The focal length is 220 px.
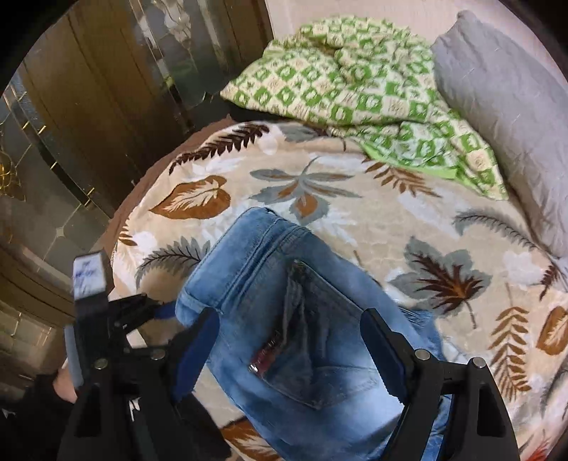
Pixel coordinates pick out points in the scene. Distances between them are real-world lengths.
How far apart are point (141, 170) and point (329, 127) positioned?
74.5cm

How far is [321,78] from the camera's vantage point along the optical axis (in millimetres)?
341

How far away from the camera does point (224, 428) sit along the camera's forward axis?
0.184 meters

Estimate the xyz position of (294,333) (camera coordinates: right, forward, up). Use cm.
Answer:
(0.6, 18.1, -7.4)

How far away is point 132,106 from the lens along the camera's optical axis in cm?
50.8

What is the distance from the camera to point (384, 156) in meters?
0.330

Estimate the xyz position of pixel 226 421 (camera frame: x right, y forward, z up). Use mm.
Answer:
(-71, 188, -199)

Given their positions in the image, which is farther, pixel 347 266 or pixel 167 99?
pixel 167 99

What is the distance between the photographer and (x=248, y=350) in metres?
0.181

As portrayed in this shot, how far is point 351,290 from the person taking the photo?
188 mm

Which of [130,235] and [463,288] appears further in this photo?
[130,235]

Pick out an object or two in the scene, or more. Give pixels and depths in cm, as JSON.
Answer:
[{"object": "green checked quilt", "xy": [355, 85], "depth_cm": 31.3}, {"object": "leaf-patterned blanket", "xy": [355, 227], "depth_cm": 28.2}]

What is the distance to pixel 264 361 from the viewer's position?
177mm

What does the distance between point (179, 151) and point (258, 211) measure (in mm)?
346

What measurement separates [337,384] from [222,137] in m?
0.462

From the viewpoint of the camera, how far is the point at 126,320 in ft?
0.582

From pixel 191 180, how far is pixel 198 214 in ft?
0.301

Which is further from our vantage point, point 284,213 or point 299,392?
point 284,213
